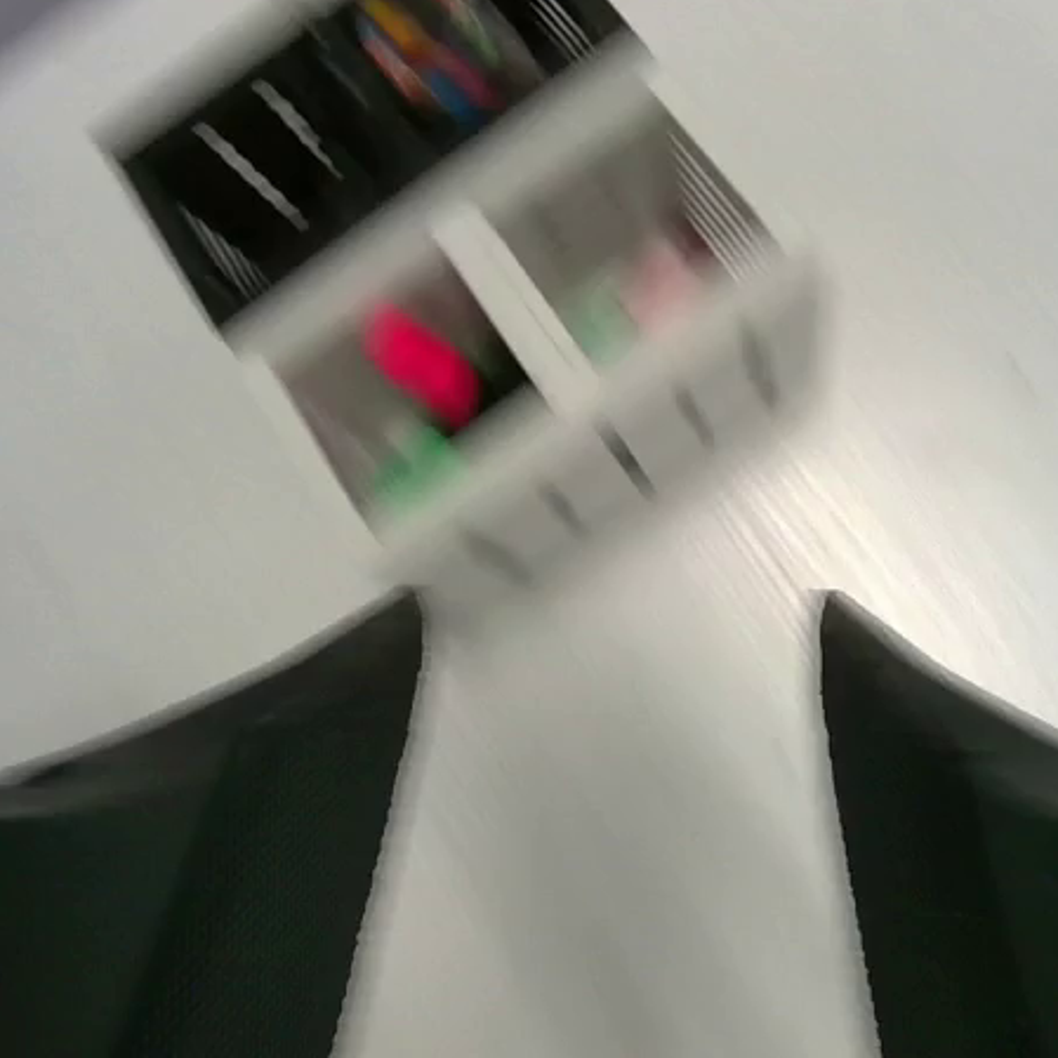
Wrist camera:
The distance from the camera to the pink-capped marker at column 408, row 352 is 350 millimetres.
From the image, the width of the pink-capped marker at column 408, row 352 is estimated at 25 millimetres.
